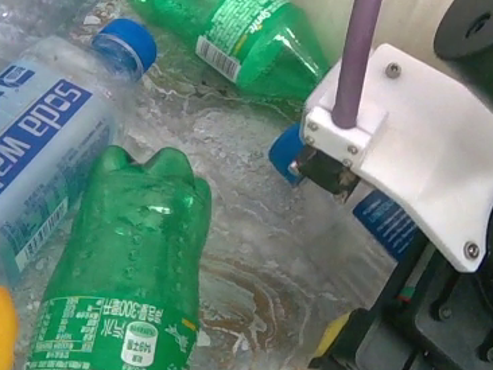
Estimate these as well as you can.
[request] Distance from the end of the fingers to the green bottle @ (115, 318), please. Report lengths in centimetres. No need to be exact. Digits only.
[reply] 10
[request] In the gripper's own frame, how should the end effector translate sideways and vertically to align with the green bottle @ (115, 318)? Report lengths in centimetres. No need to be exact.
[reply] 5 to the left / 7 down
